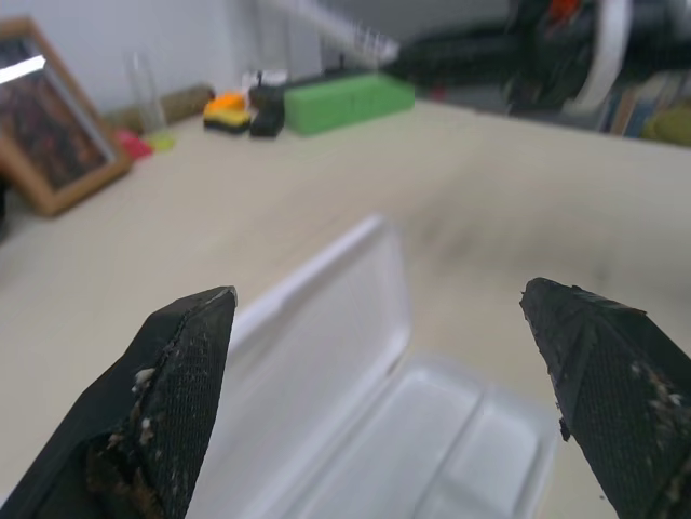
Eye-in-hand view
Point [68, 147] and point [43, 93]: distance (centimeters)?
6.1 centimeters
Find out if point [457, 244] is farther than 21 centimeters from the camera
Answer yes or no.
yes
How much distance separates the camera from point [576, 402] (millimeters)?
81 millimeters
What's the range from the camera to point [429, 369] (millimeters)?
261 millimeters
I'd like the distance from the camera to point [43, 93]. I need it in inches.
18.0 inches
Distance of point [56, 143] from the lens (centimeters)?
45.9 centimeters
